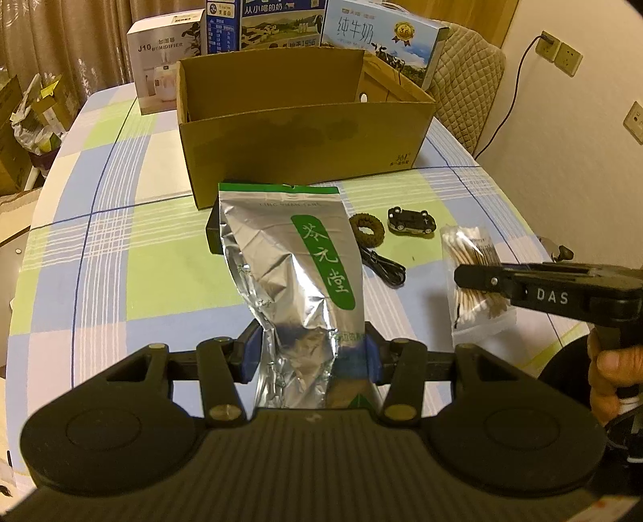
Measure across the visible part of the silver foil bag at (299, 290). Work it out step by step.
Actual size ~ 5.7 cm
Opposite edges: (245, 300), (362, 280)
Size in the image = sqrt((362 - 245)**2 + (300 - 280)**2) = 119 px
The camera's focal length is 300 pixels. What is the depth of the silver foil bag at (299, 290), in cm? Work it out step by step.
Depth = focal length * actual size / size in the image = 300 * 5.7 / 119 = 14.4 cm
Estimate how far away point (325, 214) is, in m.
0.168
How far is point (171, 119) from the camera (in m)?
0.472
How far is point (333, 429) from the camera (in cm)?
5.5
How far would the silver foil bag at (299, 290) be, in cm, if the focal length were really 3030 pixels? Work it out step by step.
Depth = focal length * actual size / size in the image = 3030 * 5.7 / 119 = 145.1 cm
